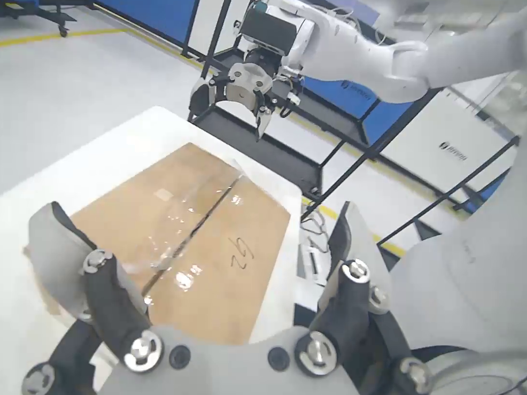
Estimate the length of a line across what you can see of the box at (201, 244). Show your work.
Physical span ≈ 24.8 cm
Opposite edges: (144, 171), (257, 315)
Apparent span = √((257 - 144)² + (315 - 171)²) = 183 px
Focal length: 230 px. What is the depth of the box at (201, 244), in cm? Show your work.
Depth = focal length × physical span / apparent span = 230 × 24.8 / 183 = 31.2 cm
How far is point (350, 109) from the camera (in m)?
2.784
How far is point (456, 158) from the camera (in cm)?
269.3
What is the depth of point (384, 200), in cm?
238.2
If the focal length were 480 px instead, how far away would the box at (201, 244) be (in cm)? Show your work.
Depth = focal length × physical span / apparent span = 480 × 24.8 / 183 = 65.0 cm
